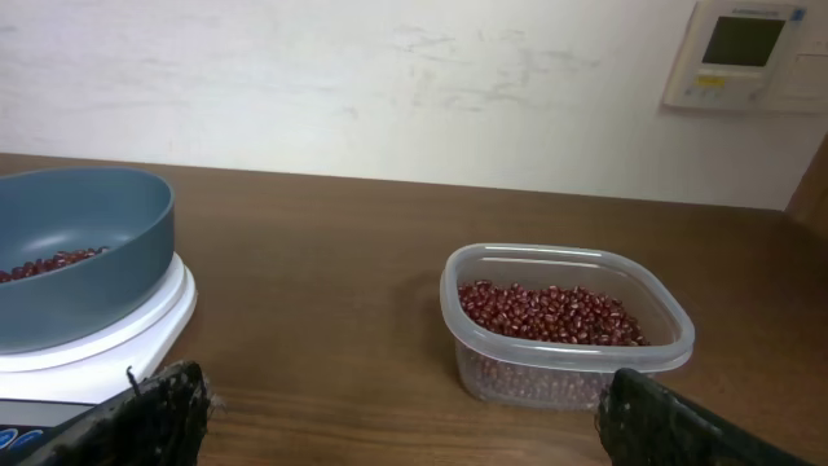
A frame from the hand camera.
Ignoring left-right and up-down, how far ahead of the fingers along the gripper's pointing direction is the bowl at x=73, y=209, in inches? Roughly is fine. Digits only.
10
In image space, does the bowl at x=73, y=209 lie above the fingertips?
yes
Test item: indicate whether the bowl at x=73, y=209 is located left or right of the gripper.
left
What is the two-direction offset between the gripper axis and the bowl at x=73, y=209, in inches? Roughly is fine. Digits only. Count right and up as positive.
[-11, -2]
